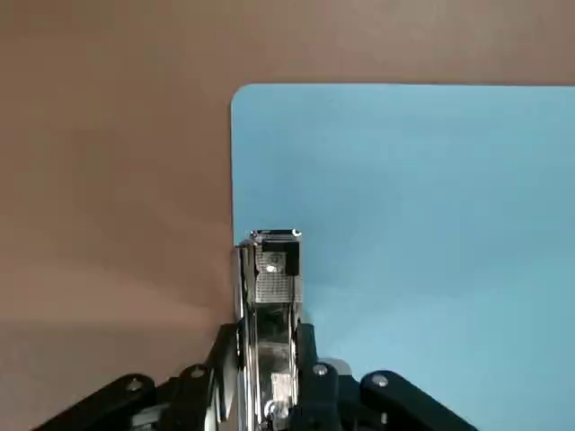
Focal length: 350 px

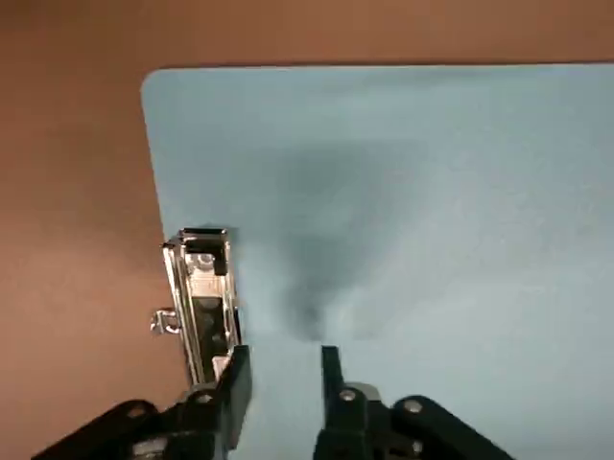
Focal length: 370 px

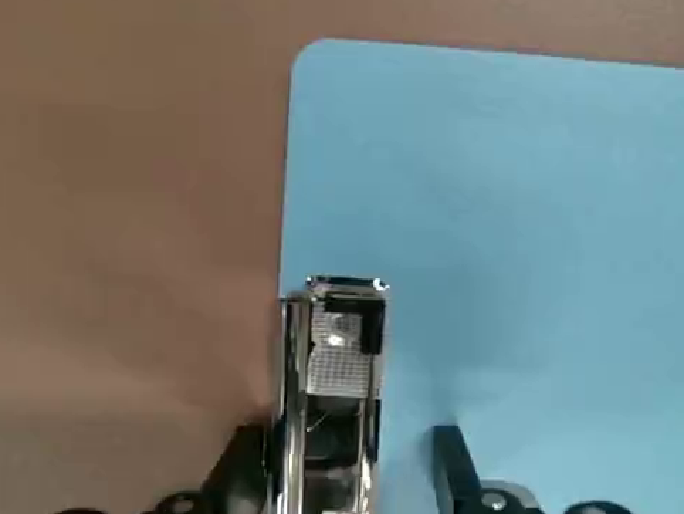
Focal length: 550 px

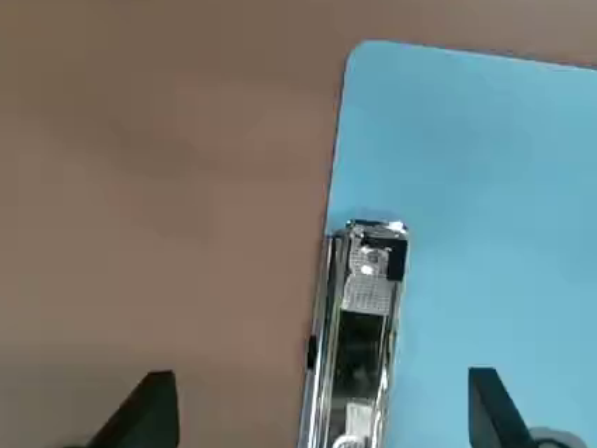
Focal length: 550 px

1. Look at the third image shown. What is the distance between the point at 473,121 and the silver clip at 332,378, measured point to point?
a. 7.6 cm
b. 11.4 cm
a
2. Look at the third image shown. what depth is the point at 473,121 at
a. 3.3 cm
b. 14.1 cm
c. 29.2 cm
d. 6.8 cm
b
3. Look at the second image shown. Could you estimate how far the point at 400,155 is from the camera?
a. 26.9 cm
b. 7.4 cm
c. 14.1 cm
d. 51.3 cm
c
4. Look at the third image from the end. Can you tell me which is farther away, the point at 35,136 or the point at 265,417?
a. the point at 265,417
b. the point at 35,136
a
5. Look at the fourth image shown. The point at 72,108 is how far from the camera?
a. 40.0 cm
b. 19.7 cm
b
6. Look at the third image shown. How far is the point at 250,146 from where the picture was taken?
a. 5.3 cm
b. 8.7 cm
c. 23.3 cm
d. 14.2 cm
d
